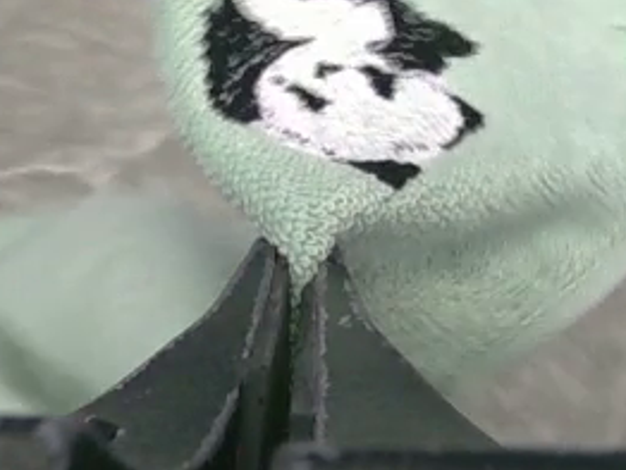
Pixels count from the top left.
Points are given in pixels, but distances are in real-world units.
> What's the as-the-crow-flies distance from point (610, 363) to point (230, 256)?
290 millimeters
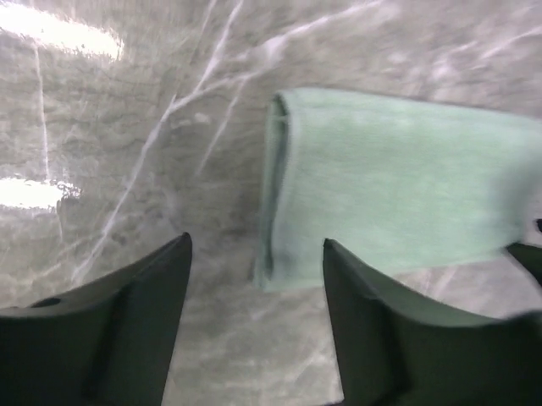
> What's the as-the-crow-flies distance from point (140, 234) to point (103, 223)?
19 millimeters
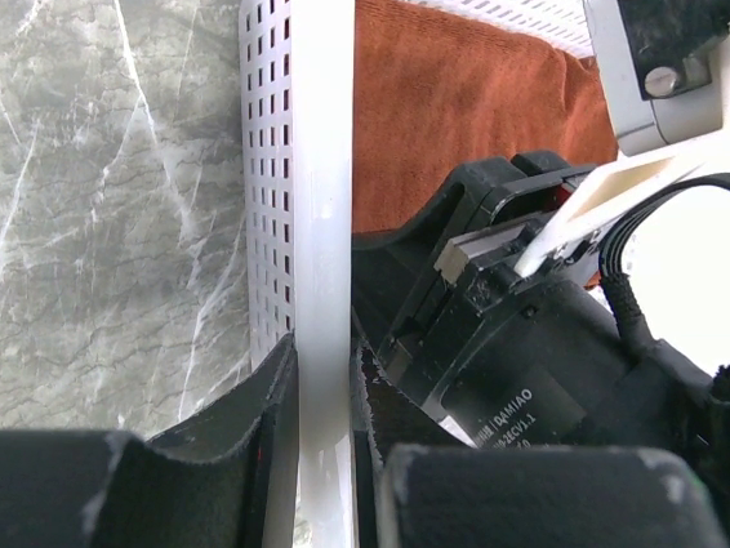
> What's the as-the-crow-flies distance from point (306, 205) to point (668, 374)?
101 millimeters
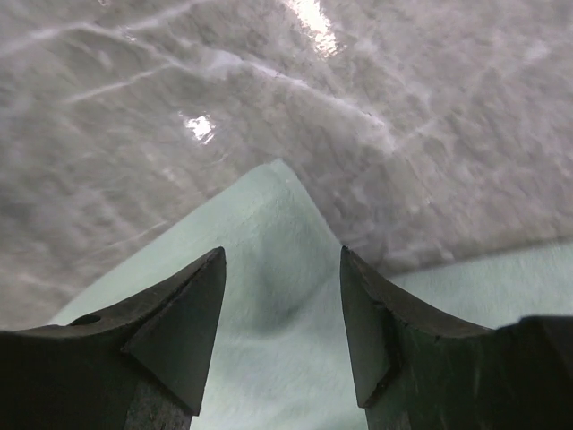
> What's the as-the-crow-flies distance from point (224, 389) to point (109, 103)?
168 millimeters
